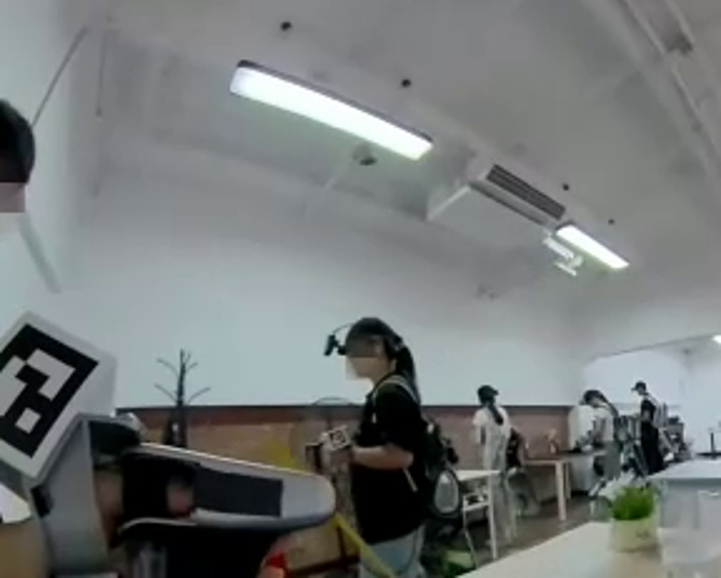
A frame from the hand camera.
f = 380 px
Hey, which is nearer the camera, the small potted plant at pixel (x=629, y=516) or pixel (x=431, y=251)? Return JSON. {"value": "small potted plant at pixel (x=629, y=516)"}
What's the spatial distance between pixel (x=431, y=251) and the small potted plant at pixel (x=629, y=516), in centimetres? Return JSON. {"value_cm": 357.4}
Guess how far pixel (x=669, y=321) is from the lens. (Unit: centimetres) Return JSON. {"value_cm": 326.4}
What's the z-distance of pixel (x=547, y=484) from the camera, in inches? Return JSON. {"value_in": 139.4}
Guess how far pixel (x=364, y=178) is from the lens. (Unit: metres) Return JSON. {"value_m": 3.362}
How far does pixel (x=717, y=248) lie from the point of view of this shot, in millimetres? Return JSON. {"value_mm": 2928}
